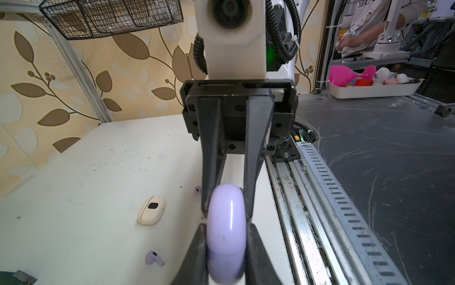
The horizontal direction the cream oval plastic charging case at pixel (152, 209) must move in the image to reach the round lilac case at pixel (226, 219) is right.
toward the cream oval plastic charging case at pixel (152, 209), the camera-relative depth direction for the round lilac case at pixel (226, 219): farther
